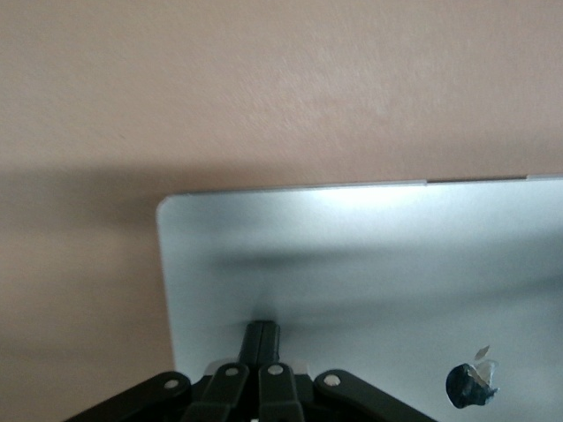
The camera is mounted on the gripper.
Tell me how far into the scene pixel 50,395 sits, measured from the camera.
A. 19in
B. 4in
C. 7in
D. 11in
C. 7in

What is the distance between the lid at pixel 370,255 and the logo at pixel 471,385, measured point to point?
A. 2in
B. 4in
B. 4in

Work out how far the lid at pixel 370,255 is from the camera's viewpoint.
A. 7in
B. 14in
C. 4in
D. 10in
A. 7in

is the logo at pixel 471,385 further away than 4in from cam
A. Yes
B. No
A. Yes

